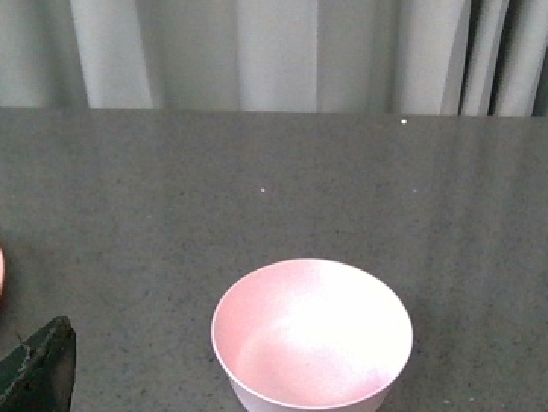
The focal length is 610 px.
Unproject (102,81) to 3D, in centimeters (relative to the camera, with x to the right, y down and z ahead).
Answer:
(-20.7, -15.1, 72.8)

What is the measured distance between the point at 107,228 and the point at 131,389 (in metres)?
0.187

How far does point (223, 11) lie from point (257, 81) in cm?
8.9

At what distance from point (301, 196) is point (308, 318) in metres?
0.170

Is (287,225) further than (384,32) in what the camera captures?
No

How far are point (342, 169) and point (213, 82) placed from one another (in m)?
0.219

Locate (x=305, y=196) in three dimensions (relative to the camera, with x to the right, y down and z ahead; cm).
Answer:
(3.0, -0.9, 57.6)

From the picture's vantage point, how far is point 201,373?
39.9 centimetres

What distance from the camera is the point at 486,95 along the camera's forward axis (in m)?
0.691

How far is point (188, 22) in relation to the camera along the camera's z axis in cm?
69.5

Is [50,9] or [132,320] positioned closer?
[132,320]

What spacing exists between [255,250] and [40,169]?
0.262 meters

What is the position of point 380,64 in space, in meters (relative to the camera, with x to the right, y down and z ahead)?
(0.123, -0.164, 0.699)

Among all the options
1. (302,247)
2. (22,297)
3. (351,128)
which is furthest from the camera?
(351,128)

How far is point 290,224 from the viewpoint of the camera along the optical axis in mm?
538

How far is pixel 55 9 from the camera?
2.312ft

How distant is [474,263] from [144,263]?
26.9 centimetres

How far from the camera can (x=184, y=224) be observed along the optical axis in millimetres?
539

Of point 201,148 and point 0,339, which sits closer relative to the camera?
point 0,339

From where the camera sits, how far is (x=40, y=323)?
434 mm

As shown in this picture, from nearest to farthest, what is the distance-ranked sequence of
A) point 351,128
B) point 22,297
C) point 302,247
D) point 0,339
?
point 0,339 < point 22,297 < point 302,247 < point 351,128

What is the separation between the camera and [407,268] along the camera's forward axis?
0.488 meters

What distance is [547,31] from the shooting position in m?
0.635
